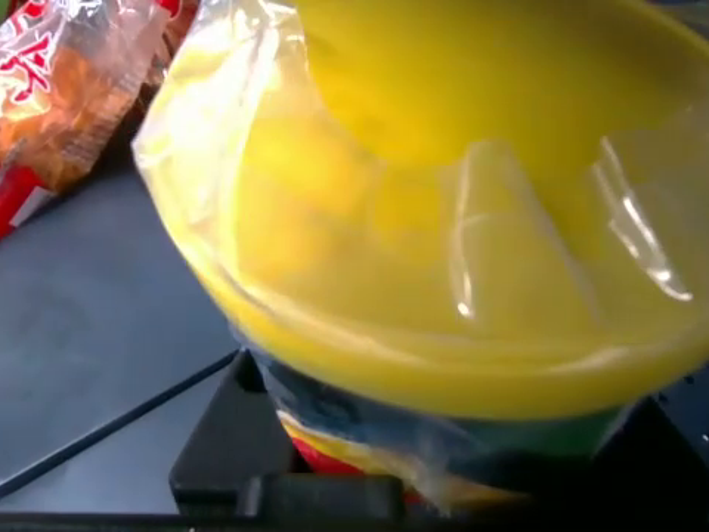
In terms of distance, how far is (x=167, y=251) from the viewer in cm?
32.3

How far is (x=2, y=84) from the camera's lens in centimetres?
31.1

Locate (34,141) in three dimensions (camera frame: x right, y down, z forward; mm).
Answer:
(-207, -81, 323)

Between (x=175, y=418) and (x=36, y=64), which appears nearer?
(x=175, y=418)

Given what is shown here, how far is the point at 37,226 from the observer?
0.34 metres

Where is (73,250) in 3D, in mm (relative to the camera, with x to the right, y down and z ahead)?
(-183, -10, 325)

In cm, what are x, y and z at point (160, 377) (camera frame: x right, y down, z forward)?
(-10.4, 6.0, 26.6)

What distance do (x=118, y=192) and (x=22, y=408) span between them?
164 millimetres

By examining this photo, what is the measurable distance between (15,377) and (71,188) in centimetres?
15.4

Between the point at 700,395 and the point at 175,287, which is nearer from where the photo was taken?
the point at 700,395

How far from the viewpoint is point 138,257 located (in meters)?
0.32

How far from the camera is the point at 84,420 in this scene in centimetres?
25.0

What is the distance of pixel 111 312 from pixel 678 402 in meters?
0.31

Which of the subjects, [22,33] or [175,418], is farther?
[22,33]

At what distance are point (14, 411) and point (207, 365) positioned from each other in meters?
0.10

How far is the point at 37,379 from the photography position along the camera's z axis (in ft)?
0.87

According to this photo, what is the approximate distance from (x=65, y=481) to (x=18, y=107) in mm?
229

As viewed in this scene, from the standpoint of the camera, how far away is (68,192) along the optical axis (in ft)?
1.18

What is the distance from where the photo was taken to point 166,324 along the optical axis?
0.944ft

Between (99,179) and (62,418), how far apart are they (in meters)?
0.19

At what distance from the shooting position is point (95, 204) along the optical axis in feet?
1.15
